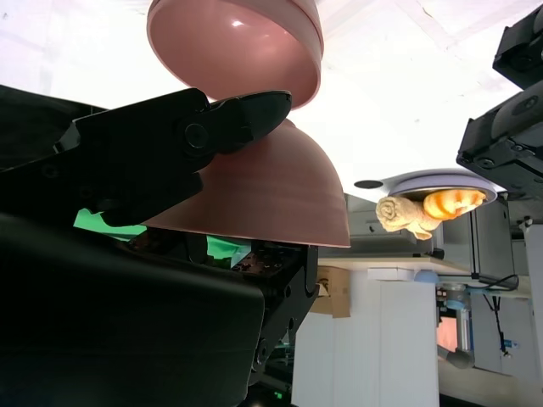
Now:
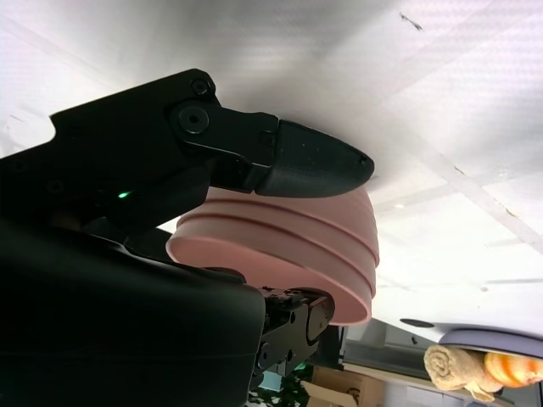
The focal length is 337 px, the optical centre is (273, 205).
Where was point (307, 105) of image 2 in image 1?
out of view
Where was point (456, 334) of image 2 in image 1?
[400, 185]
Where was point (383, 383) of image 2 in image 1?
[348, 271]
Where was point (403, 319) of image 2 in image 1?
[357, 182]
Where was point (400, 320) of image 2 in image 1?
[355, 184]
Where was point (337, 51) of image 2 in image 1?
out of view
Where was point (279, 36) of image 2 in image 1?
out of view
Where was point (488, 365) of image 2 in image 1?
[426, 206]
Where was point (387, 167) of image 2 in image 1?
out of view
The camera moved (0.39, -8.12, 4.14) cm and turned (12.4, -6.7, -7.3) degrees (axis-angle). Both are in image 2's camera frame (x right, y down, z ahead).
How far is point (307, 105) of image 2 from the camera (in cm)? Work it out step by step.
Same point in image 1: out of view, so can't triangulate
Depth by eye: about 18.5 cm
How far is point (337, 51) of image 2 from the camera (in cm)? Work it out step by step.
Same point in image 1: out of view, so can't triangulate
Depth by eye: about 14.9 cm
